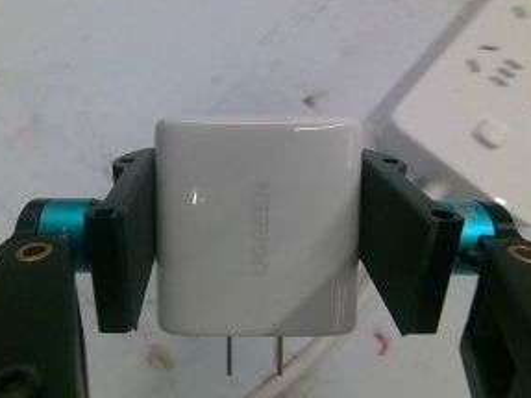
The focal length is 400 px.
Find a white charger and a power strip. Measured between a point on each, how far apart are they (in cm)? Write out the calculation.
White charger: at (258, 176), depth: about 9.2 cm
Power strip: at (496, 132), depth: about 19.5 cm
Gap across the image: about 12.9 cm
Depth gap = 19.5 - 9.2 = 10.3 cm
Distance = sqrt(gap across the image^2 + depth gap^2) = sqrt(12.9^2 + 10.3^2) = 16.5 cm
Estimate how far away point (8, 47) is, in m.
0.268
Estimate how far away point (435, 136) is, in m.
0.197
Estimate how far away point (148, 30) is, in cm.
26.2
